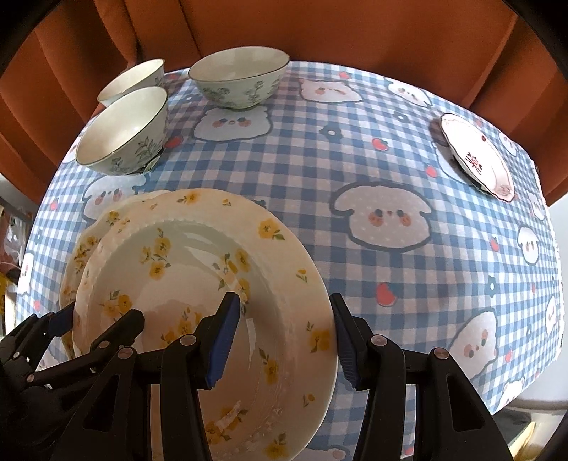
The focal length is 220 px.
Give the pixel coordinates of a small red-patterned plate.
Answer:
(476,156)

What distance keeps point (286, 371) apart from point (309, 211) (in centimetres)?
14.3

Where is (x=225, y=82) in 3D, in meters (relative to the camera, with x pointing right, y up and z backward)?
(-0.058, 0.166, -0.176)

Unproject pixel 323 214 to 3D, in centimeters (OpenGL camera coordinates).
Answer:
(3.9, 2.8, -20.1)

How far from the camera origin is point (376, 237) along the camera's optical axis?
194 millimetres

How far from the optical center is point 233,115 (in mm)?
251

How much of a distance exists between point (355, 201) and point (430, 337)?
0.508 ft

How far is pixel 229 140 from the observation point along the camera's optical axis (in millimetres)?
232

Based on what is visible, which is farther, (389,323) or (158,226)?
(389,323)

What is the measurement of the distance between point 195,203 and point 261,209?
47 mm

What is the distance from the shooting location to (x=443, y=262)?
0.19 metres

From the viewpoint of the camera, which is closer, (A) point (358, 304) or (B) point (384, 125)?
(A) point (358, 304)

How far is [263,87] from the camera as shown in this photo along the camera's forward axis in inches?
7.84

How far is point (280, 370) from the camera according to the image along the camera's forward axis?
0.10 metres

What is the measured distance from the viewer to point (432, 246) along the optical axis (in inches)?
7.55

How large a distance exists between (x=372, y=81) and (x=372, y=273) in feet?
1.19

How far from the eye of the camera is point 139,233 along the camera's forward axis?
0.446 ft

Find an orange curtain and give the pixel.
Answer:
(355, 28)

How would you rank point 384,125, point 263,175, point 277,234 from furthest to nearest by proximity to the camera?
point 384,125 → point 263,175 → point 277,234
